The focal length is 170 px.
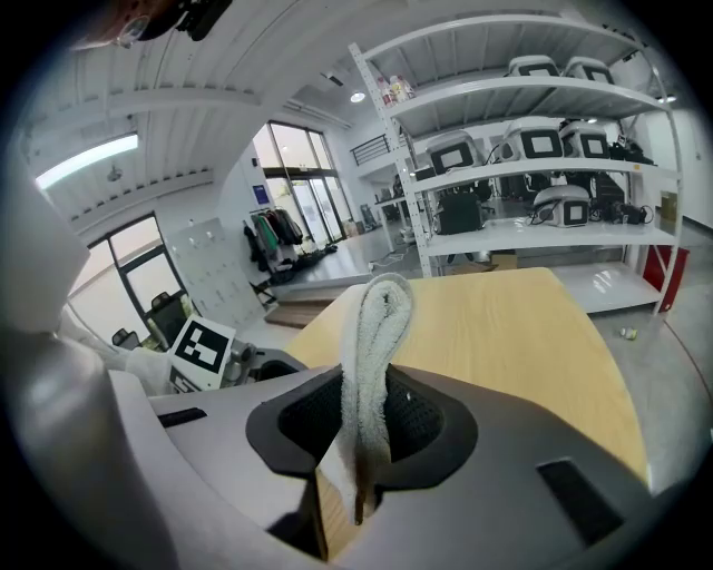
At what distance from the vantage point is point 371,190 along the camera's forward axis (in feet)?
21.815

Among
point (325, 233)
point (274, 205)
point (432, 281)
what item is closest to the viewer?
point (432, 281)

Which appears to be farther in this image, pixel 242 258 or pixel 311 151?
pixel 311 151

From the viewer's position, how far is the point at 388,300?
0.327 feet

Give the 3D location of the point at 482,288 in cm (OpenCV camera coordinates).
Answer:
(25.9, 1.3, 32.5)

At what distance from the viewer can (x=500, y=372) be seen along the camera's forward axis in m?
0.161

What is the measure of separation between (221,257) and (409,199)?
2.784 metres

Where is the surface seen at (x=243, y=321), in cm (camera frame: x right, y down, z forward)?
(-196.6, 62.2, 235.4)

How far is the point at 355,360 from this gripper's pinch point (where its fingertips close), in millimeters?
19

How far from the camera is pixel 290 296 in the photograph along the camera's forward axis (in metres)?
2.478

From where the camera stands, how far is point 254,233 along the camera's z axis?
9.056ft

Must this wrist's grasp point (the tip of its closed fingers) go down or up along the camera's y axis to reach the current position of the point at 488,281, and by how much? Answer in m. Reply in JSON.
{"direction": "up", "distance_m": 0.057}

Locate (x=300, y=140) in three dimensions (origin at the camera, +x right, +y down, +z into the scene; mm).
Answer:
(-2065, -4565, 4255)

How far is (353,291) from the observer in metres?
0.570

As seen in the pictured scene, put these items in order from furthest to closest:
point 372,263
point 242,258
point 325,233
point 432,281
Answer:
point 325,233
point 242,258
point 372,263
point 432,281

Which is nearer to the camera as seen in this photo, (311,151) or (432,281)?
(432,281)

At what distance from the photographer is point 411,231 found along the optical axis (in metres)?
2.339

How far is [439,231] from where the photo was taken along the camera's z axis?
1055mm

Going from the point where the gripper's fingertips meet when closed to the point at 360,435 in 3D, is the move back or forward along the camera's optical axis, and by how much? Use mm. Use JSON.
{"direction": "back", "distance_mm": 28}

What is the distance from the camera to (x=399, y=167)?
2.442ft

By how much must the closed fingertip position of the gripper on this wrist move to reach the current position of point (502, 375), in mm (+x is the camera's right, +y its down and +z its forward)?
(176, 61, 49)

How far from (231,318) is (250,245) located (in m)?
1.453

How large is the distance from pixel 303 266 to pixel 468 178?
347.9 centimetres

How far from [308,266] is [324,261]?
41.2 cm

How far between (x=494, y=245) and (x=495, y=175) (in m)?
0.348

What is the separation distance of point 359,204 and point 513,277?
6.680 meters

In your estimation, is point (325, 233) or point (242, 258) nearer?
point (242, 258)
